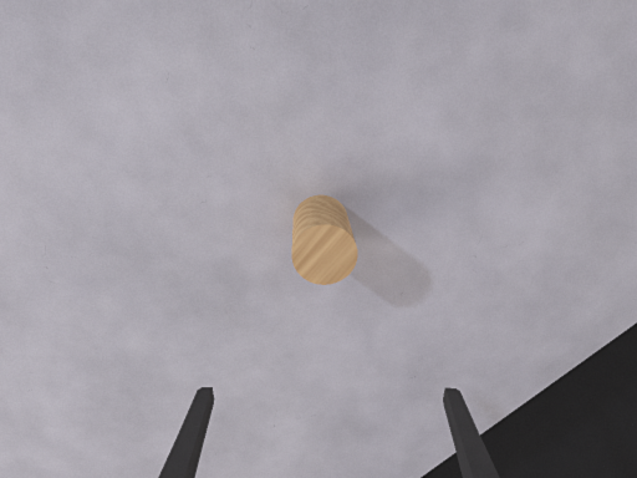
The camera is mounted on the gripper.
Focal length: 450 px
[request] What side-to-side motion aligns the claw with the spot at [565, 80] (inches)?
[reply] 4.6 inches to the right.
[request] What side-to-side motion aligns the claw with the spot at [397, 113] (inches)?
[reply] 1.4 inches to the right.
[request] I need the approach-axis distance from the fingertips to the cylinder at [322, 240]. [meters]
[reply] 0.083 meters.
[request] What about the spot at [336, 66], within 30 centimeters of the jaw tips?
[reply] Yes.
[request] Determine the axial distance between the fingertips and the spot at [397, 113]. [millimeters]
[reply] 136 millimeters.
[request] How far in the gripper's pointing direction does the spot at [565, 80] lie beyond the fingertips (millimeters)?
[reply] 143 millimeters.
